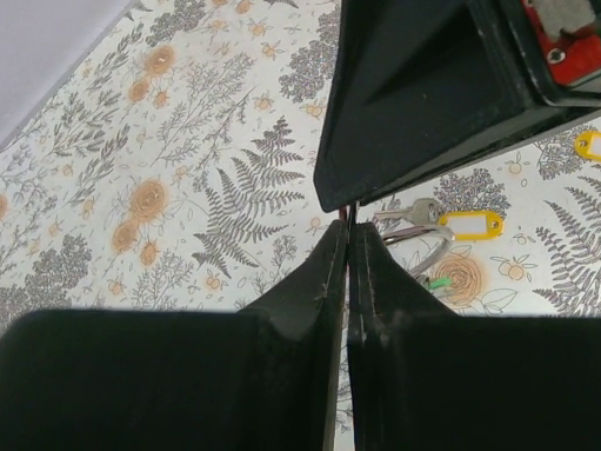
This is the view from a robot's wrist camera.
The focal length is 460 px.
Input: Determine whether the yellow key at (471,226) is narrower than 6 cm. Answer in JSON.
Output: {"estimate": true}
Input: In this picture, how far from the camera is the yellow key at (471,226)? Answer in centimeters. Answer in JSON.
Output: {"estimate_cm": 35.1}
